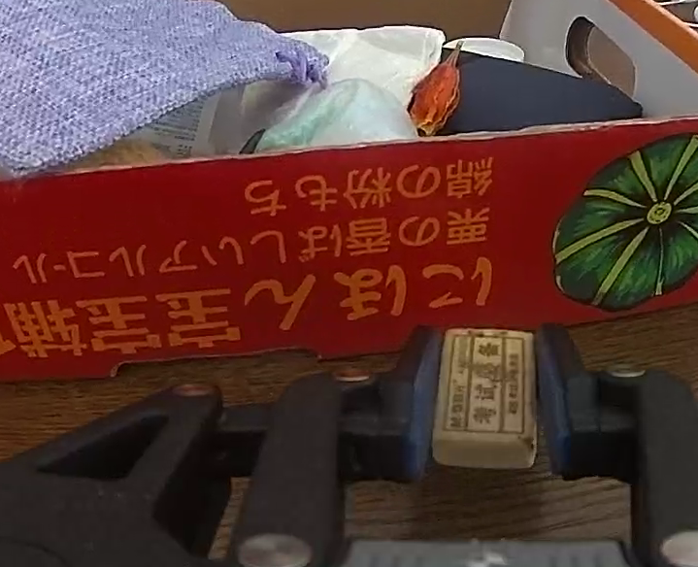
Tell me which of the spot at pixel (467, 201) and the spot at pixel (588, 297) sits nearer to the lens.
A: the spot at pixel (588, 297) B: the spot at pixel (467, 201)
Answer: B
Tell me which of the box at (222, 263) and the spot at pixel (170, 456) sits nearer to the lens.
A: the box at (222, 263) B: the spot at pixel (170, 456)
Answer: B
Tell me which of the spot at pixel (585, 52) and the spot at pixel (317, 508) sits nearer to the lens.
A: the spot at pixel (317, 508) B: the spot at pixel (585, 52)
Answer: A
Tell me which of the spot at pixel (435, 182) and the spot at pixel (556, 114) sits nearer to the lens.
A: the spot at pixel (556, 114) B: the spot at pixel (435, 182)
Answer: B
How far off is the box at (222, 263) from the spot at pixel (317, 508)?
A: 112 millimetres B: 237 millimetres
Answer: A
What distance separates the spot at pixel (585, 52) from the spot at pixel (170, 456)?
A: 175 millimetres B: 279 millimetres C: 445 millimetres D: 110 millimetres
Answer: B
